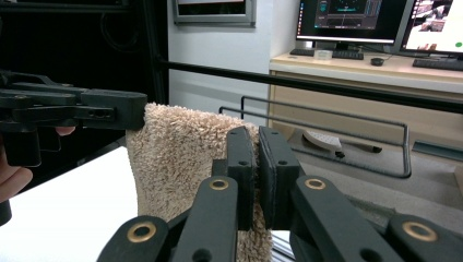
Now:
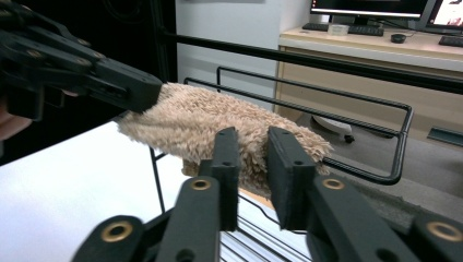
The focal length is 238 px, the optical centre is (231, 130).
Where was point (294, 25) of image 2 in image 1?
[282, 51]
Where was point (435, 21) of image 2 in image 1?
[407, 46]
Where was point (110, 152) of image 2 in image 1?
[124, 175]
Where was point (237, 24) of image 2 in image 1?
[229, 51]
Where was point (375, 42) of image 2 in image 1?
[357, 65]
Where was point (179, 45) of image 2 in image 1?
[172, 71]
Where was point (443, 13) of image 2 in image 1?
[413, 39]
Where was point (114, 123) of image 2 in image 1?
[123, 148]
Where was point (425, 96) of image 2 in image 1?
[406, 112]
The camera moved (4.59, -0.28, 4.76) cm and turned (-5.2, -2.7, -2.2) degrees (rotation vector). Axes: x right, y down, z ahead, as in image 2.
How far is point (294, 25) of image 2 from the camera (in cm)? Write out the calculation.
In image 1: (282, 51)
Lens distortion: small
Without the rotation = (282, 51) rotated by (5.2, 2.7, 2.2) degrees = (299, 27)
Shift in x = 299 - 294 = 5 px, too small to triangulate
Depth by eye ≈ 144.0 cm
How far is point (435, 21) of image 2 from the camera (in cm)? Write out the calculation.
In image 1: (407, 46)
Lens distortion: small
Without the rotation = (407, 46) rotated by (5.2, 2.7, 2.2) degrees = (436, 25)
Shift in y = 25 - 21 = 4 px, too small to triangulate
Depth by eye ≈ 121.0 cm
